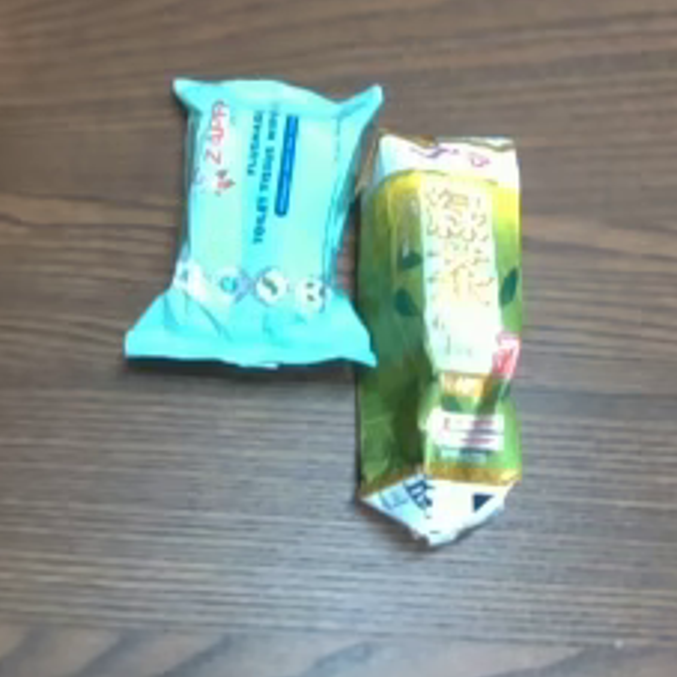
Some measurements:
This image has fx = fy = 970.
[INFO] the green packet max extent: 13.9 centimeters.
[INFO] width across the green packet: 5.1 centimeters.
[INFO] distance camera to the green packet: 32.1 centimeters.
